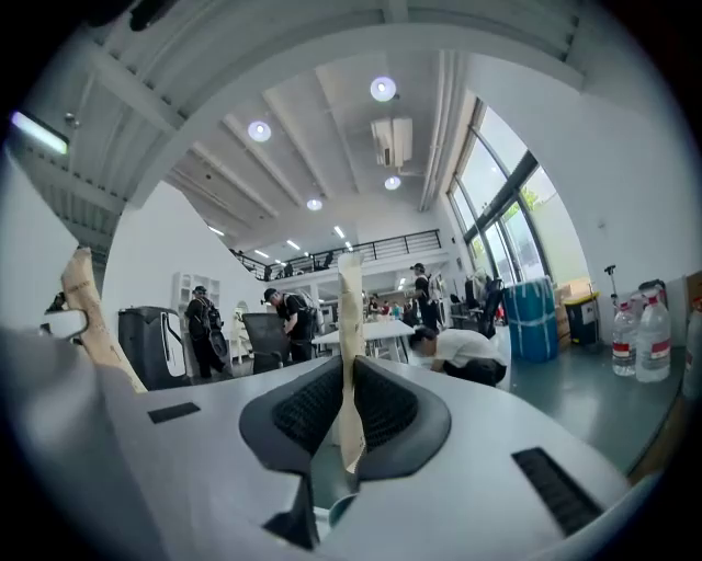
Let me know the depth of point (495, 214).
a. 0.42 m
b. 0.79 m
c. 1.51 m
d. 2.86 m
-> d
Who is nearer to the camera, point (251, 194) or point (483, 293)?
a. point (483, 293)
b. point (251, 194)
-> a
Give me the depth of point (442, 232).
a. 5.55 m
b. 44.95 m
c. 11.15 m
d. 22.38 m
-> a
